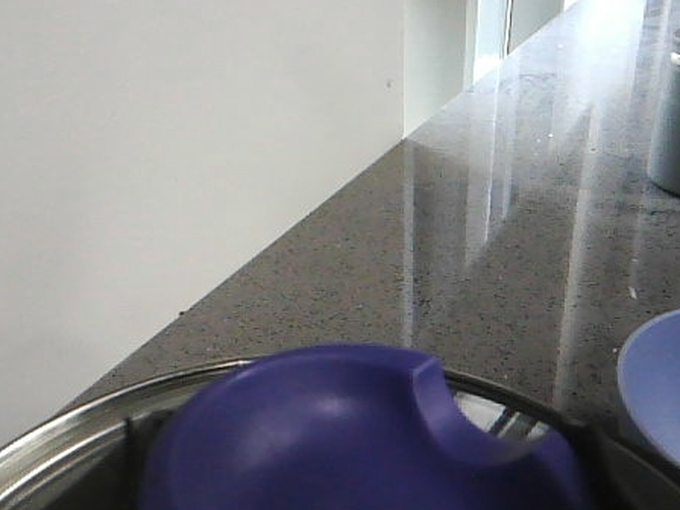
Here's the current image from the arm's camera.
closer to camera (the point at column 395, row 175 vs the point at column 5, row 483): The point at column 5, row 483
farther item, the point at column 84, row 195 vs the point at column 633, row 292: The point at column 633, row 292
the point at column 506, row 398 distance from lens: 7.6 inches
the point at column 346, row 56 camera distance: 23.9 inches
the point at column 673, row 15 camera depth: 46.6 inches
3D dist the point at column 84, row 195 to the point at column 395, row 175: 13.2 inches
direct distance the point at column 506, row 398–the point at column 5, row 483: 4.7 inches
